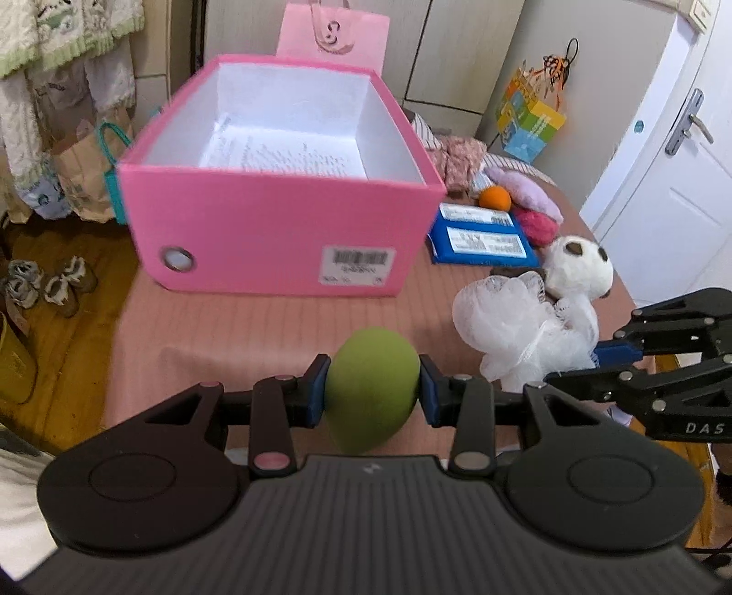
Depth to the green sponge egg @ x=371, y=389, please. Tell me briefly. Estimated at 5 inches.
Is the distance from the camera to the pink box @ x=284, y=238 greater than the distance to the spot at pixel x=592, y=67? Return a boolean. false
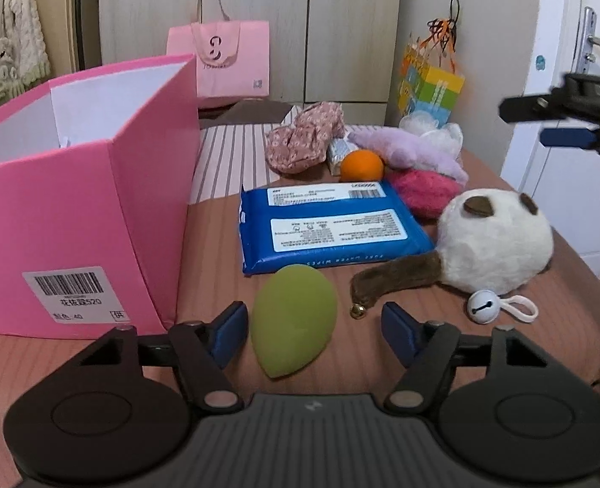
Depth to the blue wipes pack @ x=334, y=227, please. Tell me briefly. Estimated at 8 inches.
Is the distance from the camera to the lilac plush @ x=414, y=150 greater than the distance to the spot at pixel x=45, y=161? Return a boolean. true
